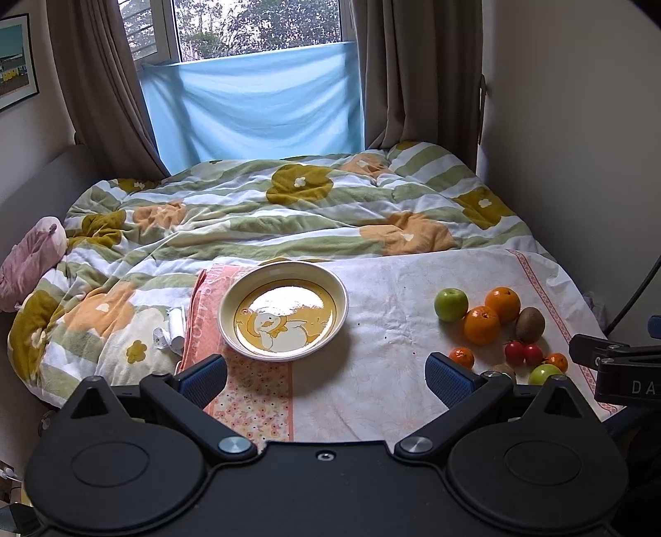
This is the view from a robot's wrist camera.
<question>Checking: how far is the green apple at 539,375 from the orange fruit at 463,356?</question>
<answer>Approximately 4.5 inches</answer>
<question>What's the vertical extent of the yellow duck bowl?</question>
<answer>Approximately 1.1 inches</answer>
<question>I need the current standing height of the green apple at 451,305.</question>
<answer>Approximately 1.8 inches</answer>
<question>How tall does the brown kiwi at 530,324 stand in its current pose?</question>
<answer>Approximately 1.6 inches</answer>
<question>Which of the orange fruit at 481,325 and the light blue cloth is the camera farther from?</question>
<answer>The light blue cloth</answer>
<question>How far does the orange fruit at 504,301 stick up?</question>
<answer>Approximately 1.9 inches</answer>
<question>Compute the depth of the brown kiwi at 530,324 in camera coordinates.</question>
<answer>Approximately 15.2 inches</answer>
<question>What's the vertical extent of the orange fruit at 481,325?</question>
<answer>Approximately 1.7 inches</answer>
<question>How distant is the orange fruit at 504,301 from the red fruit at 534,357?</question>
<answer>Approximately 3.9 inches</answer>
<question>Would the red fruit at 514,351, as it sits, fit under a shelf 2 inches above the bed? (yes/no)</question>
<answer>Yes</answer>
